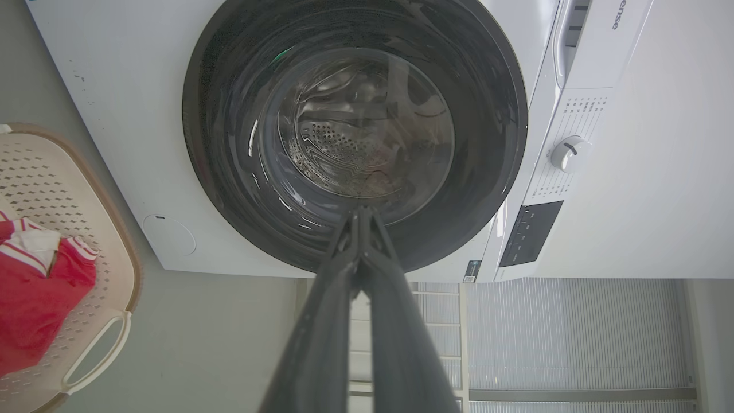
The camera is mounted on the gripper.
The camera depth at the dial at pixel (569, 154) is 432 mm.
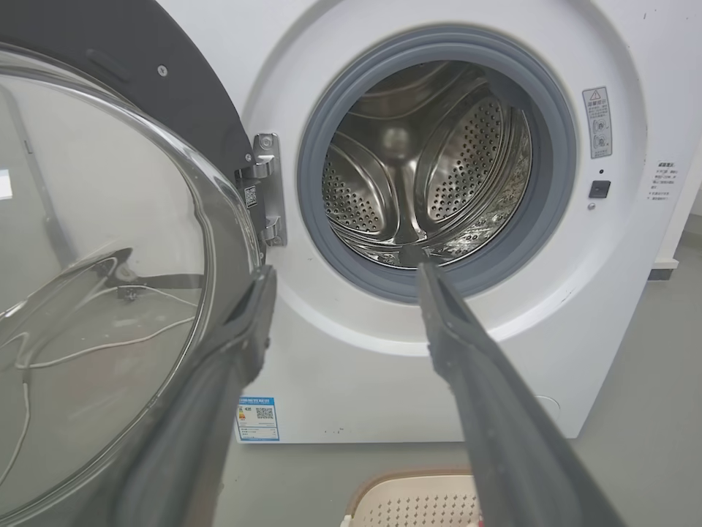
The camera depth at the spot at (345, 144) is 777 mm.
